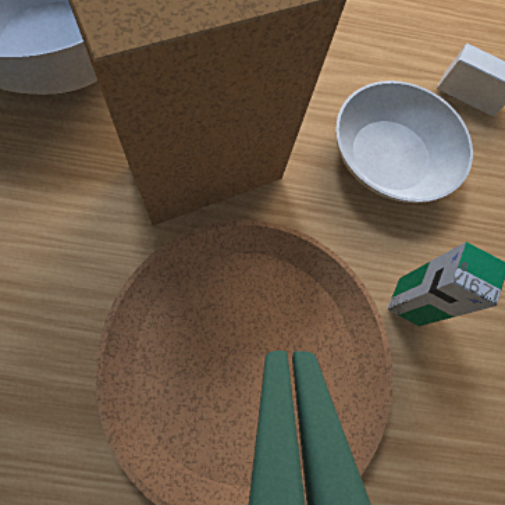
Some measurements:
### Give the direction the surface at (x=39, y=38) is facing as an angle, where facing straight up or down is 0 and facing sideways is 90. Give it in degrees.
about 0°

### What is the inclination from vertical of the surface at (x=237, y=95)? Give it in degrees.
about 0°

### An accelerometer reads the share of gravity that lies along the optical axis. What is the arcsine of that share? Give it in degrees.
about 72°

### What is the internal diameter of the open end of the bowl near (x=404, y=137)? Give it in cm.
about 9.6 cm

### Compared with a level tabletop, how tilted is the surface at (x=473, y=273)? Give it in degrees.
about 0°

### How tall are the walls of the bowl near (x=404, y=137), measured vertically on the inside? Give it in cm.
about 2.3 cm

